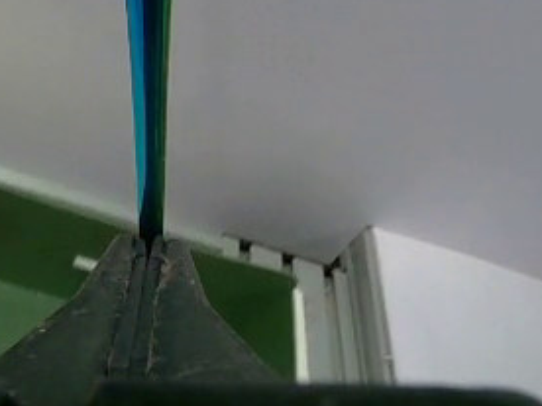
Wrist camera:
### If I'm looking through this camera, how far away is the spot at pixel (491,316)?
524mm

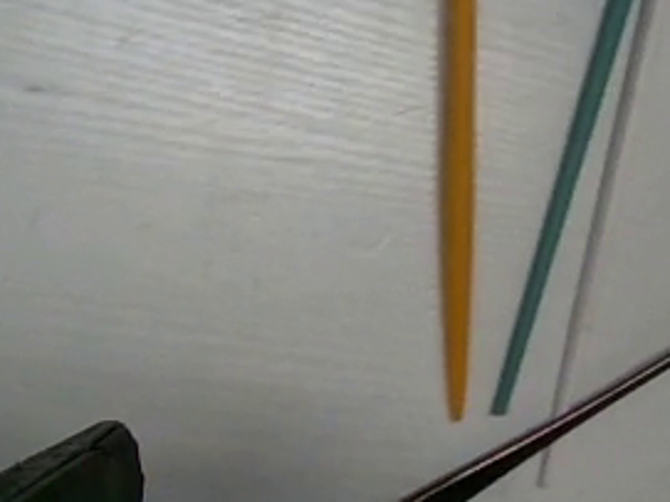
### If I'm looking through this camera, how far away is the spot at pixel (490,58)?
284mm

